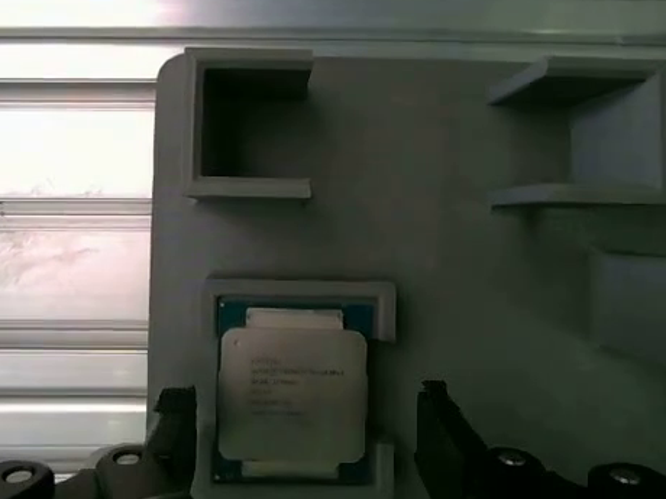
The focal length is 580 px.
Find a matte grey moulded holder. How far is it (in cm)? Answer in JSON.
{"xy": [614, 103], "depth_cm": 16.3}
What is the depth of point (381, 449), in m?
0.169
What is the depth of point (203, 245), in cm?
18.2
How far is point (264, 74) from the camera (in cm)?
15.5
